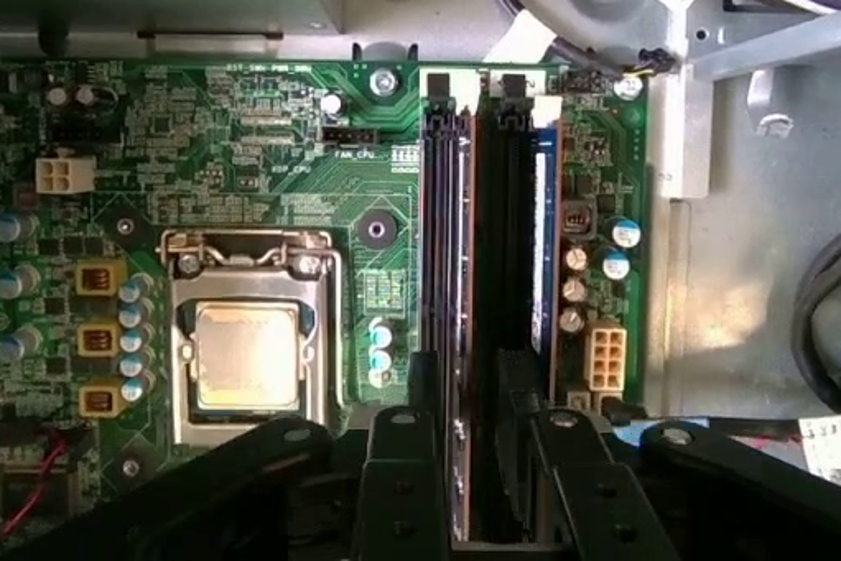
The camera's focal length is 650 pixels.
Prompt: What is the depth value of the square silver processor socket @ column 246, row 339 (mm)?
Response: 191

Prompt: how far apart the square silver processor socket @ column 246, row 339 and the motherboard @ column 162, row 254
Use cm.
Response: 3.5

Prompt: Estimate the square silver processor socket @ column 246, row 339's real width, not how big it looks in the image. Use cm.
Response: 3.0

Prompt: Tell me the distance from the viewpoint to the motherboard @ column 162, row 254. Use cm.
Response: 18.8

